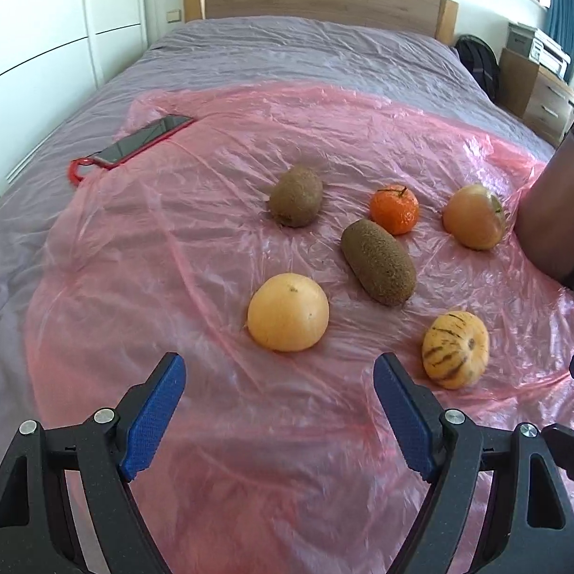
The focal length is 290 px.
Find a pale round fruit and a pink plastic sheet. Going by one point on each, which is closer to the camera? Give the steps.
Pale round fruit: pixel (287, 317), depth ≈ 16.9 cm
Pink plastic sheet: pixel (279, 469), depth ≈ 12.9 cm
Depths: 12.9 < 16.9
Answer: pink plastic sheet
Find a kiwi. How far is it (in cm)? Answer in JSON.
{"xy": [381, 264], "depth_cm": 20.2}
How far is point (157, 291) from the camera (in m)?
0.197
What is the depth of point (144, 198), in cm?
25.0
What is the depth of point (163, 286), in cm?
19.9
